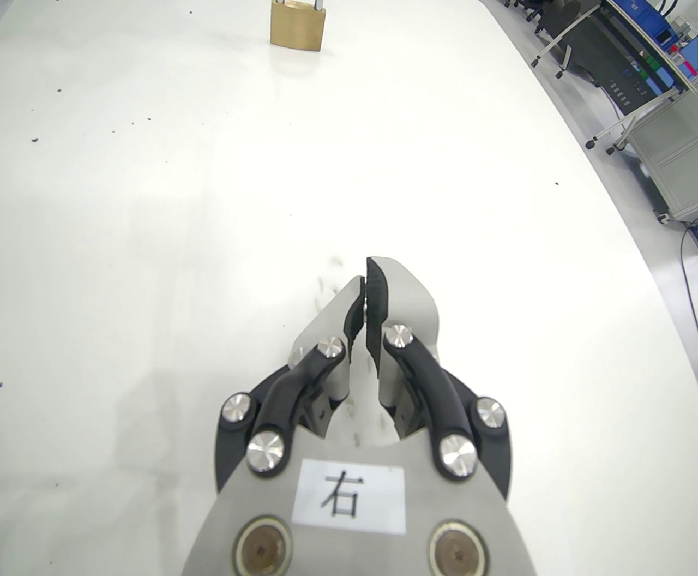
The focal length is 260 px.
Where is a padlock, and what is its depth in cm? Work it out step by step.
Location: (297, 24)
Edges: (270, 23), (324, 26)
Size in pixels = sqrt((324 - 270)**2 + (26 - 23)**2) = 54 px
True size ~ 4.5 cm
Depth = focal length * true size / size in pixels = 260 * 4.5 / 54 = 21.7 cm
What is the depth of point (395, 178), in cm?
20.1
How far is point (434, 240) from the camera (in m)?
0.189
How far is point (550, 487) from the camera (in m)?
0.146
